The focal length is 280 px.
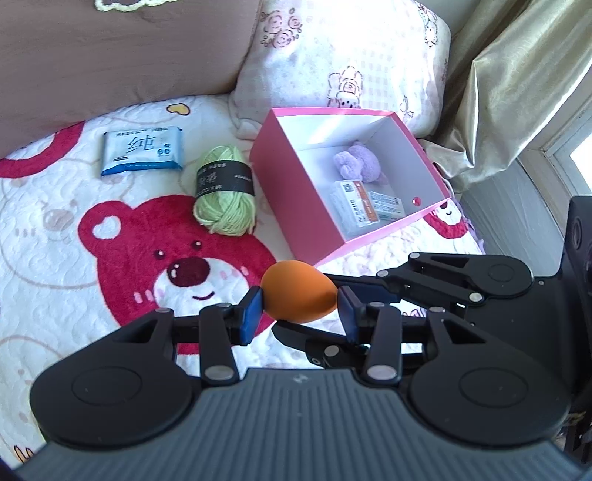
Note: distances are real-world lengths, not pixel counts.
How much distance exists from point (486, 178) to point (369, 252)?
1.785 ft

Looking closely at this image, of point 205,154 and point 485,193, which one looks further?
point 485,193

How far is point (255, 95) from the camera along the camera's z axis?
1.361 ft

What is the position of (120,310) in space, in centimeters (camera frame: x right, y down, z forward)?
(-19.8, 9.2, 25.1)

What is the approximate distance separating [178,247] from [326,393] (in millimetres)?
306

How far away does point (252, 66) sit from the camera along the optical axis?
1.331 ft

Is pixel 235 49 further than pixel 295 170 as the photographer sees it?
Yes

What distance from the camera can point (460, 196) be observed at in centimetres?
92.9

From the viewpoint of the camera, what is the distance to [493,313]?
0.110 metres

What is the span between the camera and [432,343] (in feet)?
0.239

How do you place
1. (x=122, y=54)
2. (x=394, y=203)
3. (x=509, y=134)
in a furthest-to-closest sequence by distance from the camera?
(x=509, y=134)
(x=394, y=203)
(x=122, y=54)

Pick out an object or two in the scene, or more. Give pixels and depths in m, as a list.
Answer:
- orange egg-shaped sponge (299,295): 0.143 m

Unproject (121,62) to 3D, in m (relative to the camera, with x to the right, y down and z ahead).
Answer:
(-0.242, -0.226, 0.270)

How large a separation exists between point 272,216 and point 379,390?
0.358m

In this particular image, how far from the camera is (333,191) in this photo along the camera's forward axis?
0.449 metres

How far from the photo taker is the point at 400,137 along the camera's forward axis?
1.619 feet

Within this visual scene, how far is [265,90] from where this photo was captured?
0.408 m

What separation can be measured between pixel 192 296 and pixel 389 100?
1.832 feet
